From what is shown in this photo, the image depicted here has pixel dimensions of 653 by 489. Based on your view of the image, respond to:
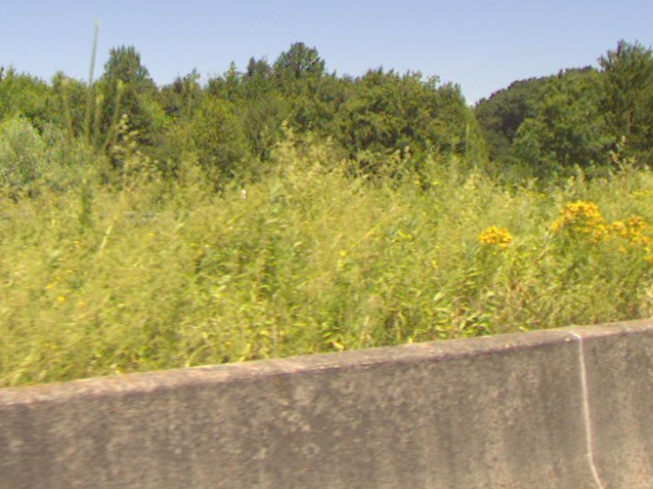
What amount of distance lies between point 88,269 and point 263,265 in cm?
71

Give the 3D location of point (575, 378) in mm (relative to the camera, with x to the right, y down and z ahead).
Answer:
(916, 479, 4013)

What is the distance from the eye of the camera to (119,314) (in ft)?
9.97

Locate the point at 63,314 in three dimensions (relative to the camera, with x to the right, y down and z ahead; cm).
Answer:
(-81, 22, 291)

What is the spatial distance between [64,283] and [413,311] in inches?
53.5

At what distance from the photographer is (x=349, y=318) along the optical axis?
396 cm

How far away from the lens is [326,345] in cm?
390

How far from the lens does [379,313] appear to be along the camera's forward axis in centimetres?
417

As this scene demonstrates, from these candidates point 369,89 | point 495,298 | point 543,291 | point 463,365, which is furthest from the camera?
point 369,89

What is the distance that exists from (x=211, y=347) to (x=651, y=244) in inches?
95.2

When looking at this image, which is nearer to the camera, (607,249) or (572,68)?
(607,249)

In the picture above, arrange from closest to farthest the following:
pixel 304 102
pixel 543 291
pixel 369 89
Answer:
pixel 543 291 → pixel 304 102 → pixel 369 89

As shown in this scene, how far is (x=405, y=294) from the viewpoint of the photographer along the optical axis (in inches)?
163

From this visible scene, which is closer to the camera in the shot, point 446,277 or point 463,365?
point 463,365

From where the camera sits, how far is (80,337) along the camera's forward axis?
291 centimetres

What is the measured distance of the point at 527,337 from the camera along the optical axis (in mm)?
3827

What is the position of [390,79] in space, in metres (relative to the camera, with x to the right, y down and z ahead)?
(3.83, -9.97, 61.83)

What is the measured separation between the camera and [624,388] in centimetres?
415

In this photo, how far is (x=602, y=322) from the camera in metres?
4.13

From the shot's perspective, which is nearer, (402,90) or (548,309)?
(548,309)

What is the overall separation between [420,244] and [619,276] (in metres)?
1.19

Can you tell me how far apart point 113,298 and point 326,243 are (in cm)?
144

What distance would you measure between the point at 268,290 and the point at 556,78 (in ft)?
231
